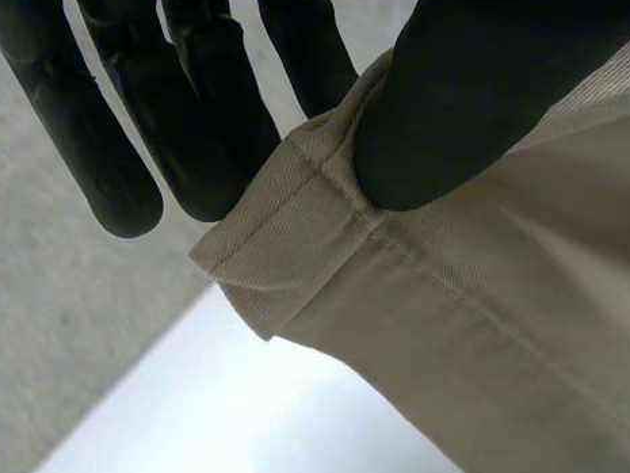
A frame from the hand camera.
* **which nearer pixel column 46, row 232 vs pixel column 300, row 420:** pixel column 300, row 420
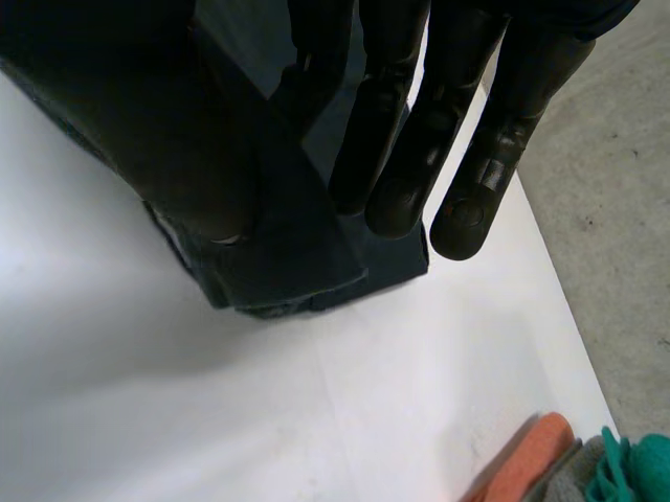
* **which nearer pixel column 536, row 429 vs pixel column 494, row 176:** pixel column 494, row 176
